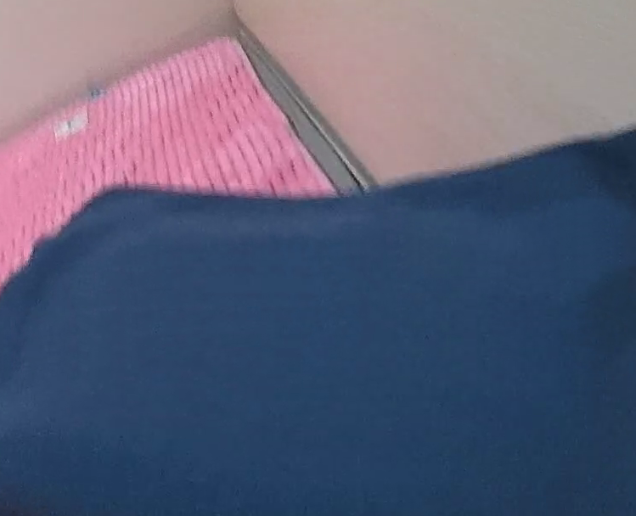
[INFO] the surface at [585, 277] to the surface at [274, 318] straight line: 11.6 centimetres
[INFO] the surface at [384, 305] distance from the surface at [561, 204]: 8.9 centimetres
[INFO] the surface at [441, 255] depth estimate: 24.8 centimetres
[INFO] distance camera to the surface at [274, 318]: 24.1 centimetres
[INFO] the surface at [561, 204] z distance from camera: 25.2 centimetres
[INFO] the surface at [260, 154] compared to the surface at [524, 389], nearer: The surface at [524, 389]
[INFO] the surface at [585, 277] z-depth: 21.8 centimetres
[INFO] depth of the surface at [384, 305]: 23.3 centimetres
